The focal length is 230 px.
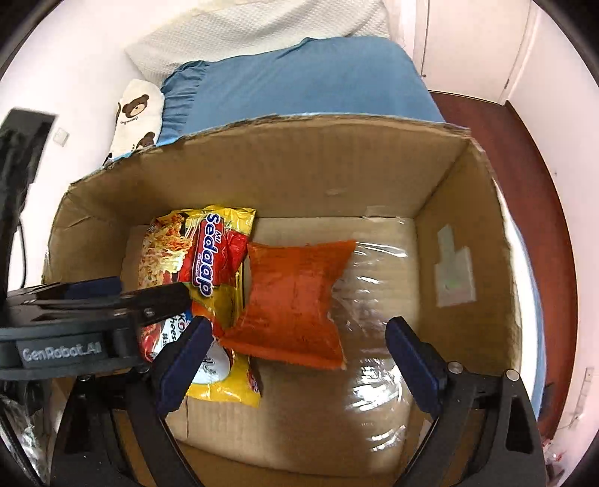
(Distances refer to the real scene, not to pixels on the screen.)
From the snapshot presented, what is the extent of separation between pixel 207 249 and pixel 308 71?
0.940 meters

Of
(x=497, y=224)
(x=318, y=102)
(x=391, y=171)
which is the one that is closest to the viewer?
(x=497, y=224)

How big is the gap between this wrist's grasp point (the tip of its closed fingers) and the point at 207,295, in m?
0.074

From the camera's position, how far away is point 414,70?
0.638 meters

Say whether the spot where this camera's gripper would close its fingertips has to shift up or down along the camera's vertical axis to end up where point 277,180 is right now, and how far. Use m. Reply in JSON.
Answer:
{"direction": "up", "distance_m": 0.091}

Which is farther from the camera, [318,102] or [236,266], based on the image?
[318,102]

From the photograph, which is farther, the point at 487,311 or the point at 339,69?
the point at 339,69

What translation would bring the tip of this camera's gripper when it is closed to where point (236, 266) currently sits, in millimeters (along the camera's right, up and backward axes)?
(-52, 27, -57)

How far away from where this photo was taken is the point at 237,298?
18.1cm

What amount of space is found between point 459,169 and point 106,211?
32.5 cm

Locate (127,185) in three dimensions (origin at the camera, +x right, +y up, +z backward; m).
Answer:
(-0.159, 0.064, -0.167)

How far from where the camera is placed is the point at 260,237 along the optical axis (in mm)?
204

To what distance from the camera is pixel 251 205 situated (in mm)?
197

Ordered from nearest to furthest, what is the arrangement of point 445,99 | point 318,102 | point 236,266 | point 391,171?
1. point 391,171
2. point 236,266
3. point 318,102
4. point 445,99

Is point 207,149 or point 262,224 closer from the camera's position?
point 207,149

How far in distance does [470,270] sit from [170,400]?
0.517 feet

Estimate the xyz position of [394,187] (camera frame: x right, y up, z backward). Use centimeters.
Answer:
(7.1, 5.0, -15.9)

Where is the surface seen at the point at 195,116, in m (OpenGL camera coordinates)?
(-0.445, 0.601, -0.817)

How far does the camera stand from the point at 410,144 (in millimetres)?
116

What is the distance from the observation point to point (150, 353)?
5.82 inches

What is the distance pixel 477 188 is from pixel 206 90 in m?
1.199

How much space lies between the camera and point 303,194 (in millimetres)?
180

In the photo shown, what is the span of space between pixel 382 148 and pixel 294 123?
0.178 feet

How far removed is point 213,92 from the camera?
83.9 centimetres

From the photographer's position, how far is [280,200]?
19.0cm

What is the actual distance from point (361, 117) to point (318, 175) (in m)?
0.057

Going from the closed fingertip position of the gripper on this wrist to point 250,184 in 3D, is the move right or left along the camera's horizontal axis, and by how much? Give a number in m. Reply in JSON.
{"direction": "left", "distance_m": 0.038}
